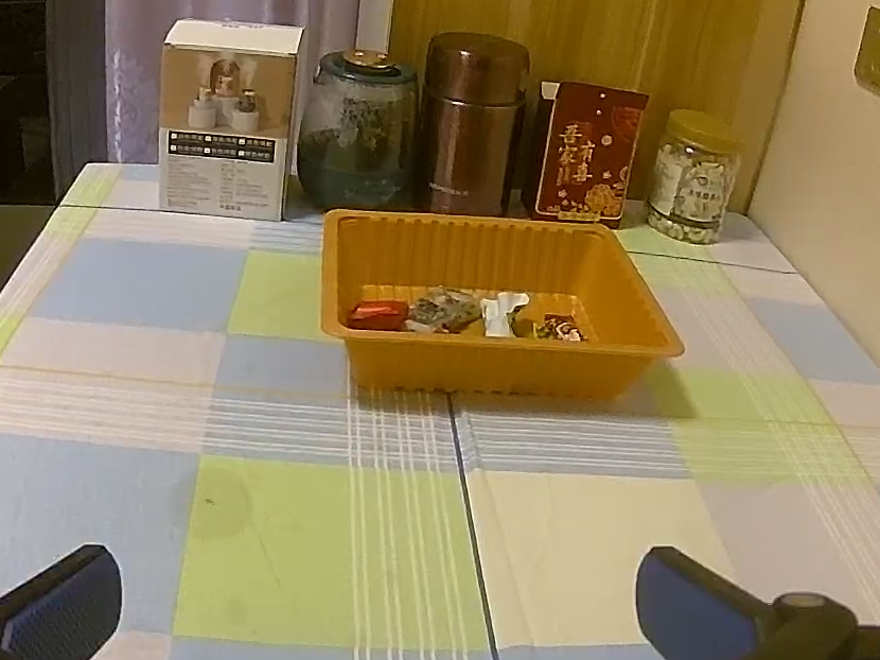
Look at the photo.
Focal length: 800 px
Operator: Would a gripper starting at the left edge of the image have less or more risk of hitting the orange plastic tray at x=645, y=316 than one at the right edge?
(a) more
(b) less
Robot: b
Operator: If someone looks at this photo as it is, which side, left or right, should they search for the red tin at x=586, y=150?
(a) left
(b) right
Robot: b
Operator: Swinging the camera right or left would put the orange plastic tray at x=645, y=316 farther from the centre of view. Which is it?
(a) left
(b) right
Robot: a
